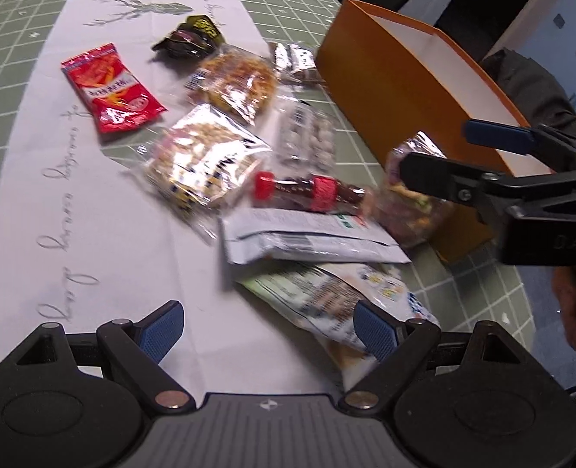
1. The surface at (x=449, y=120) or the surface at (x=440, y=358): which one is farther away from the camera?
the surface at (x=449, y=120)
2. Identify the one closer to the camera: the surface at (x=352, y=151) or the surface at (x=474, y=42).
the surface at (x=352, y=151)
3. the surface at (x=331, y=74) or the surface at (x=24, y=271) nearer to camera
the surface at (x=24, y=271)
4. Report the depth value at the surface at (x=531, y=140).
about 6.6 inches
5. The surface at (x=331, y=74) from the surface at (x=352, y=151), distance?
about 4.3 inches
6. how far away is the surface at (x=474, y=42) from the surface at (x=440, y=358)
about 131.8 inches
